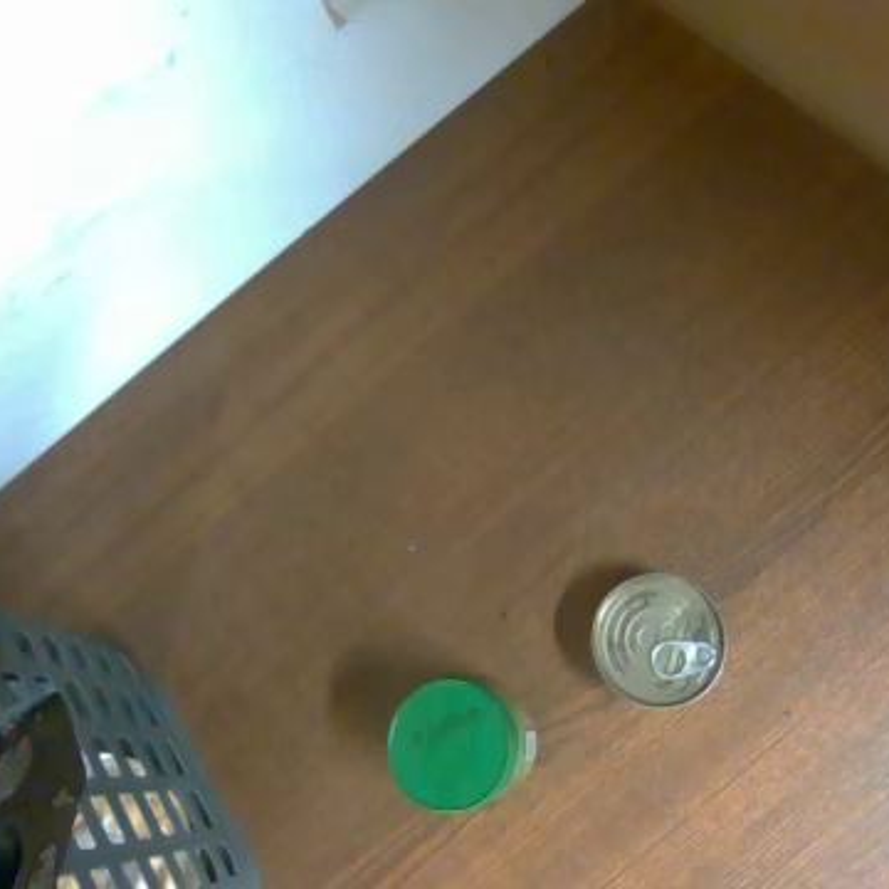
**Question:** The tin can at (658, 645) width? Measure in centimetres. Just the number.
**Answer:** 7.5

